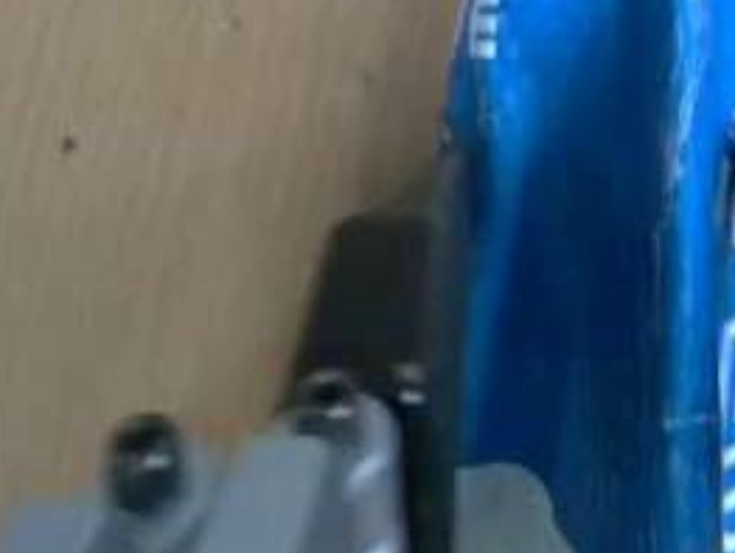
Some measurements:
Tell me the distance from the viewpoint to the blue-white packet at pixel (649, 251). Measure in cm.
10.6

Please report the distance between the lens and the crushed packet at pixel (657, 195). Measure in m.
0.105

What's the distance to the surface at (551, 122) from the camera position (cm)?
11.8

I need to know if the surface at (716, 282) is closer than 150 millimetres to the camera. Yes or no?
yes

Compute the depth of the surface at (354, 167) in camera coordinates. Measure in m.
0.178

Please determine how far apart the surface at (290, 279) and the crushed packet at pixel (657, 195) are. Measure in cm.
8.8

